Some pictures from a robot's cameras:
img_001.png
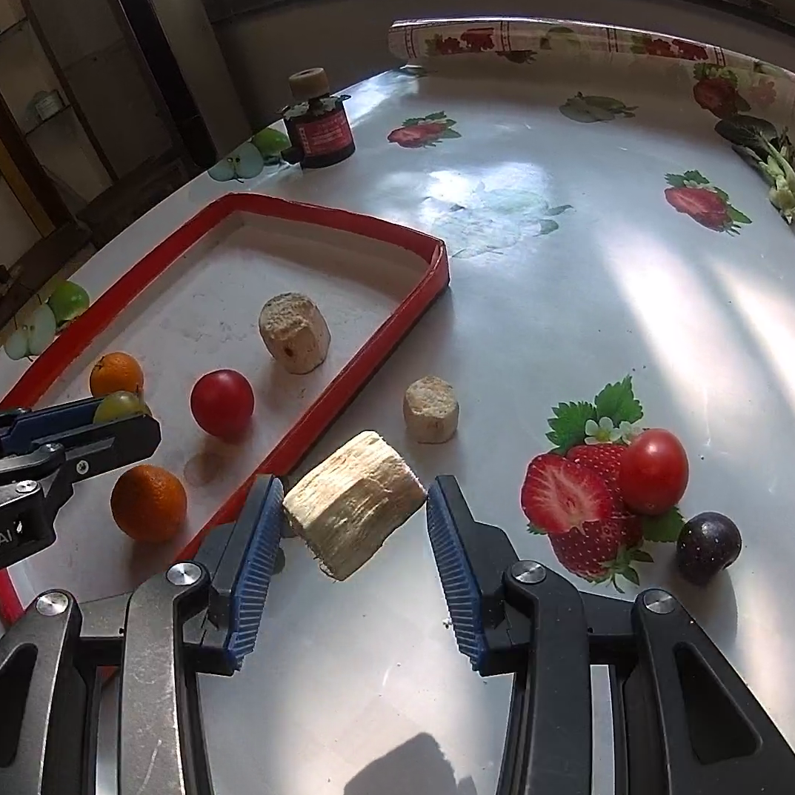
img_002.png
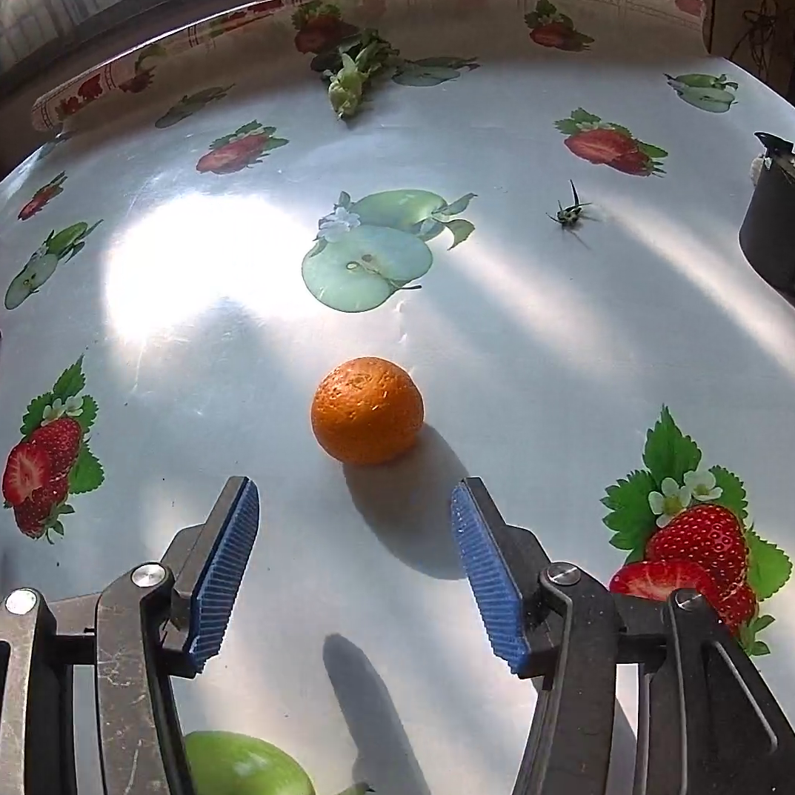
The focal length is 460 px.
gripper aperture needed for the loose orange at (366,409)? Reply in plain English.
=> To grasp the loose orange at (366,409), the gripper must open about 35 millimeters.
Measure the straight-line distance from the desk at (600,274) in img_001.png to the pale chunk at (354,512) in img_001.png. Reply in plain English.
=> The distance from the desk at (600,274) in img_001.png to the pale chunk at (354,512) in img_001.png is 209 millimeters.
